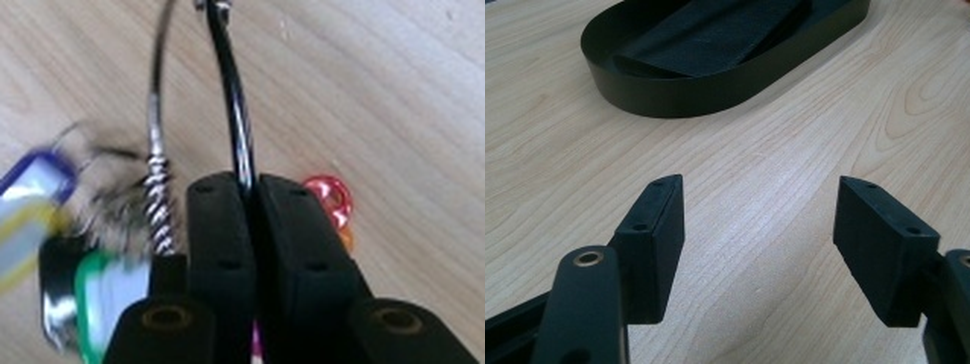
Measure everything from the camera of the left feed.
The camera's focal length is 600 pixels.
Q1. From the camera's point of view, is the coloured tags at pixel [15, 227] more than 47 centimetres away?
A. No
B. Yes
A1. A

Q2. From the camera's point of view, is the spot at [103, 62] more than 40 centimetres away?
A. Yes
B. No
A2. B

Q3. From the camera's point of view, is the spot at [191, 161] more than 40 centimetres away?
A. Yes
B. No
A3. B

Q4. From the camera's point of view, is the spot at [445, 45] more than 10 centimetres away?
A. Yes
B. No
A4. A

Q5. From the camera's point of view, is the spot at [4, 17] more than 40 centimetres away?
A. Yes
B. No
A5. B

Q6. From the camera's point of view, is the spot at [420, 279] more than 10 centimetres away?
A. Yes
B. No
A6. A

